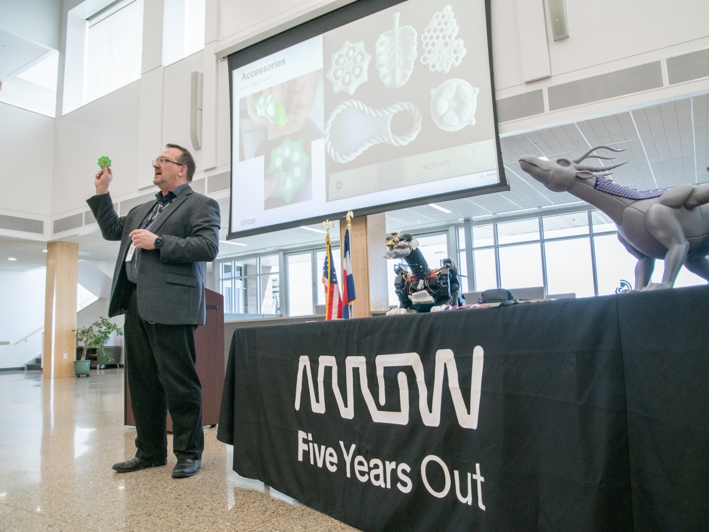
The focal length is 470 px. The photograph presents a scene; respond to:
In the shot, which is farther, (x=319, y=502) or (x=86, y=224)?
(x=86, y=224)

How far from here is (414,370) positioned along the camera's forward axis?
1.22 m

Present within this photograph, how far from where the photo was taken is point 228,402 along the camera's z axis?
73.2 inches

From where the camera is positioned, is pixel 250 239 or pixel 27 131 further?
pixel 250 239

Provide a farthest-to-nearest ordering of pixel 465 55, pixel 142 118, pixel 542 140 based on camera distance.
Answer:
pixel 142 118, pixel 542 140, pixel 465 55

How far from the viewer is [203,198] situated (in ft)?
7.12

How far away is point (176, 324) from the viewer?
194 cm

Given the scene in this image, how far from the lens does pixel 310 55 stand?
4871 mm

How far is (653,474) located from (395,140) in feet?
12.3

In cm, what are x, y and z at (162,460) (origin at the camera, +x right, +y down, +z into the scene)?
(-86, 87, 211)

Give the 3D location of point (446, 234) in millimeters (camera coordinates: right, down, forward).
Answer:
(2301, -781, 11709)

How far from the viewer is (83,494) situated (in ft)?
5.70

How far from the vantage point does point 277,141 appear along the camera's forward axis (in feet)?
16.0

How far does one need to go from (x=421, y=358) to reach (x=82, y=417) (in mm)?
3648

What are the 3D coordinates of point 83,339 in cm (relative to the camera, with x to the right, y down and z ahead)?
(-657, 179, 1156)

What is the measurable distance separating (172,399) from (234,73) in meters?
4.63

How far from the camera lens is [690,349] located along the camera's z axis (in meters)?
0.80

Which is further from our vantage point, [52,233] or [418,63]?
[52,233]

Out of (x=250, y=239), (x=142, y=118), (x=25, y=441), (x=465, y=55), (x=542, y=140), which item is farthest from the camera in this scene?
(x=250, y=239)

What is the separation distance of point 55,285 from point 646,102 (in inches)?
421

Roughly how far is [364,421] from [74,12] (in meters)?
11.4

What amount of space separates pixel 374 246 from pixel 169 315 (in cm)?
367

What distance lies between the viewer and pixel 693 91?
12.3 ft
